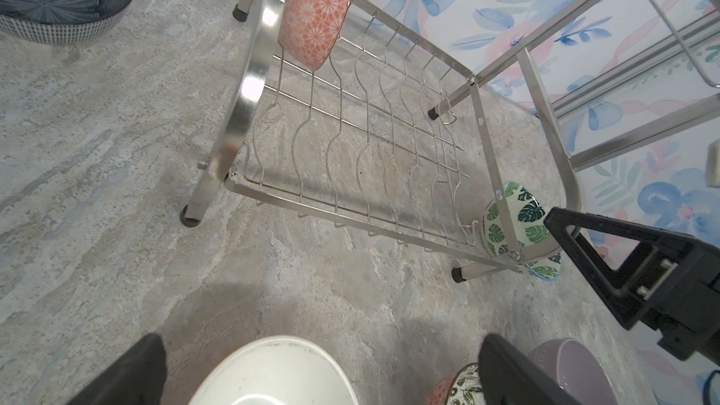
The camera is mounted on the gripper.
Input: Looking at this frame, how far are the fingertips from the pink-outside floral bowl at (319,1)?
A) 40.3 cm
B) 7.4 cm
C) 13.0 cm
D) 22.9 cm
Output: D
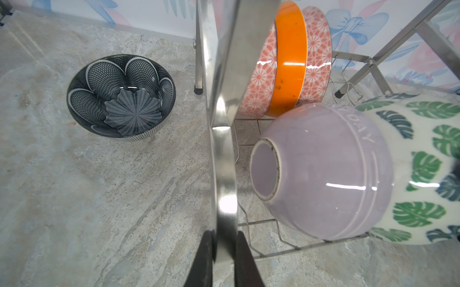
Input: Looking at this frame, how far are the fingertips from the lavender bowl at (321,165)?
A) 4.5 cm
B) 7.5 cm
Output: B
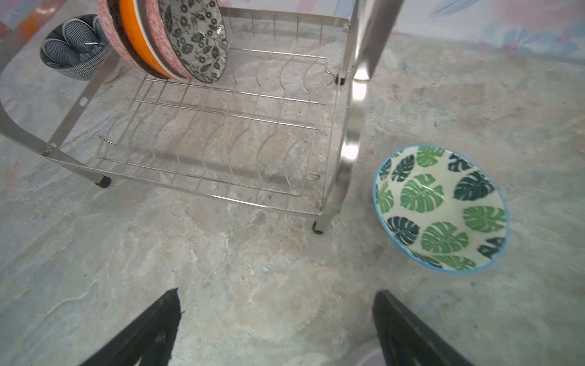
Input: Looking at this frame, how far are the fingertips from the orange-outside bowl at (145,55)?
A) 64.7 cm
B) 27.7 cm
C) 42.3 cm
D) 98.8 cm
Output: B
